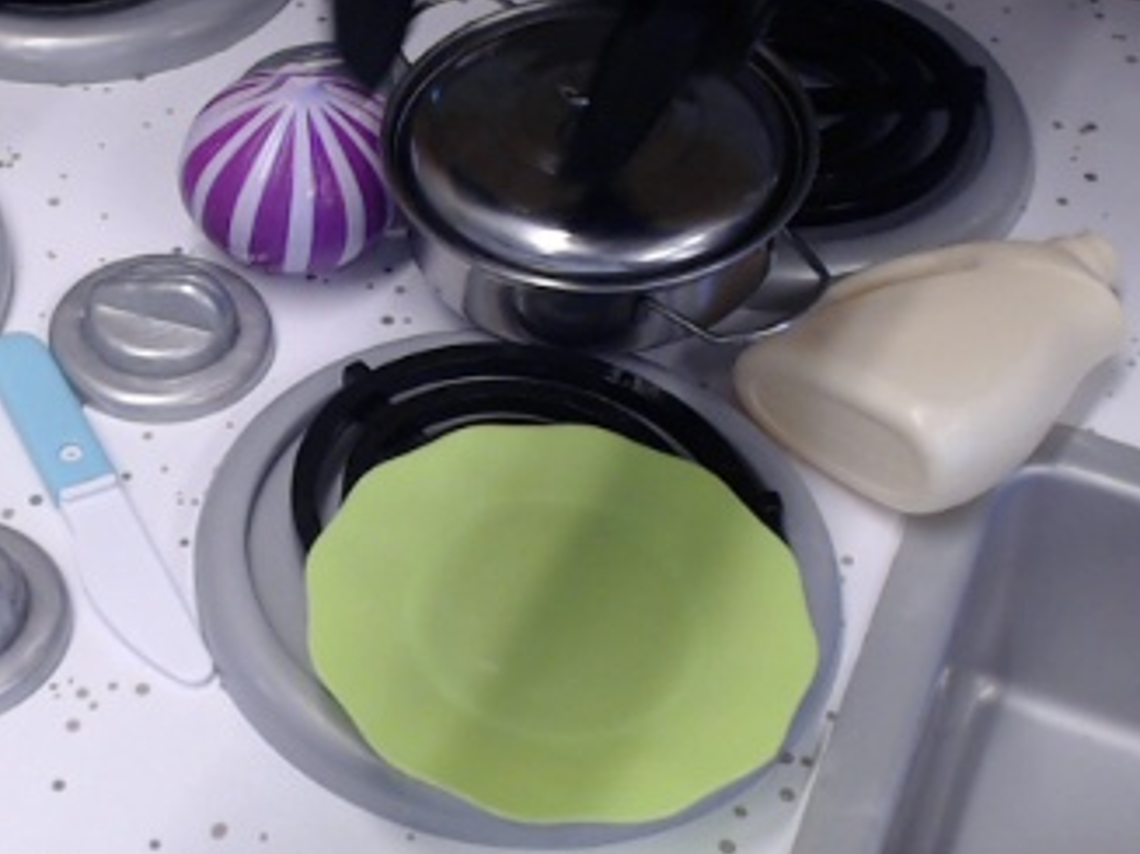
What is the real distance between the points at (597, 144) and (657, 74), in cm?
2.5
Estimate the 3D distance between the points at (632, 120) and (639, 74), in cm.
1.2
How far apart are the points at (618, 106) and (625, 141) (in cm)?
0.9
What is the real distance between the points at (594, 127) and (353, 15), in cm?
5.5
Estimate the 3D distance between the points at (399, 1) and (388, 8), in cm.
0.8
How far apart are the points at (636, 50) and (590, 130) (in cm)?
2.5
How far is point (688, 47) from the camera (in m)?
0.412
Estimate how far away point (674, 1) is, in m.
0.409
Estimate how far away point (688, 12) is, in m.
0.408
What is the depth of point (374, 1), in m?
0.436
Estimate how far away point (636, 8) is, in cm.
41.1
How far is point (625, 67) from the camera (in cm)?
42.0
